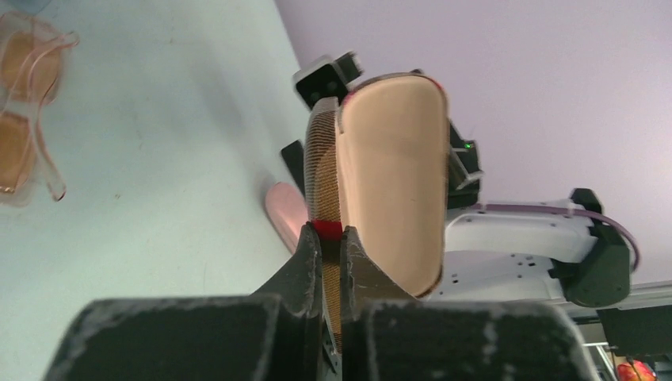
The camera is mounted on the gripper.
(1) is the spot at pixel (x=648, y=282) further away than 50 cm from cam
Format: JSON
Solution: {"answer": true}
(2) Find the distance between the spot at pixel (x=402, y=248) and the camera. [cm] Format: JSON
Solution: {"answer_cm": 15.9}
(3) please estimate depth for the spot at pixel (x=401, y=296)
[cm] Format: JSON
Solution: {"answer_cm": 7.5}
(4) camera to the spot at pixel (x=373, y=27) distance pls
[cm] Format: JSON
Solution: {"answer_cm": 72.6}
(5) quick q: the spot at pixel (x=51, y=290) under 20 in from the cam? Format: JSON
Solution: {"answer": true}
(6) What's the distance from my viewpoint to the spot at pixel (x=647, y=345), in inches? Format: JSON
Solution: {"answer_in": 32.0}
